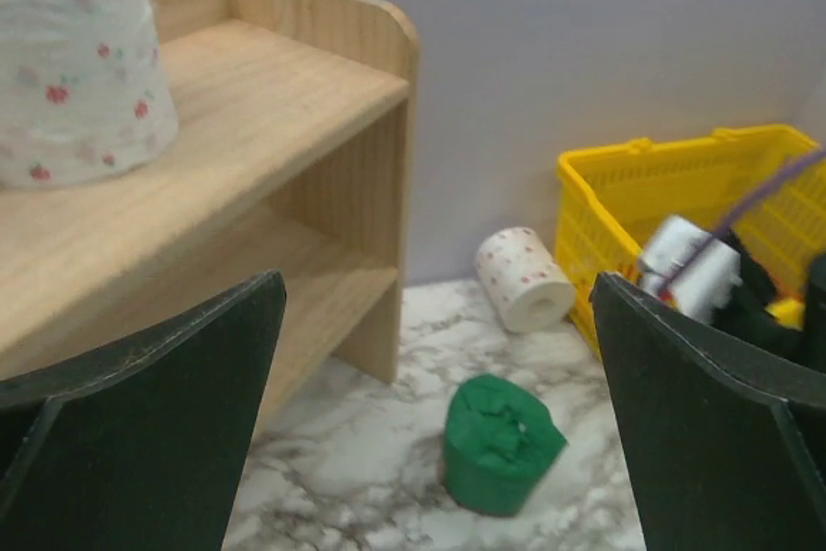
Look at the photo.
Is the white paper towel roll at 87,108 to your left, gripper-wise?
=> yes
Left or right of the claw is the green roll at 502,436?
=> right
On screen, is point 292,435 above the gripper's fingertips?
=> no
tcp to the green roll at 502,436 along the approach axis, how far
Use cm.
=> ~10.3 centimetres
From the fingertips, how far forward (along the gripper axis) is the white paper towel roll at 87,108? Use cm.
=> ~14.5 centimetres
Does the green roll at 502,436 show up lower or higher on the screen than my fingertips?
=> lower
